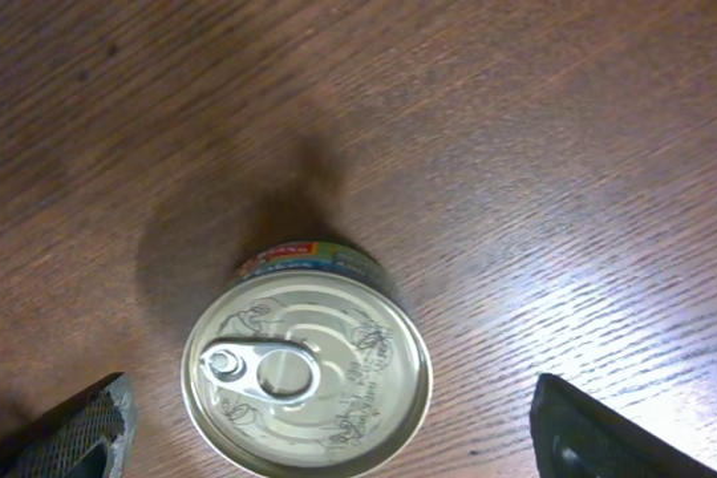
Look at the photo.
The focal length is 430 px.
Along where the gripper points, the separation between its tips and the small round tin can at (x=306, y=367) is 0.033 m.
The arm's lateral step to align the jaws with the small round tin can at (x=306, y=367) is 0.009 m left.
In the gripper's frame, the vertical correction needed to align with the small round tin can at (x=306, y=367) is 0.021 m down.
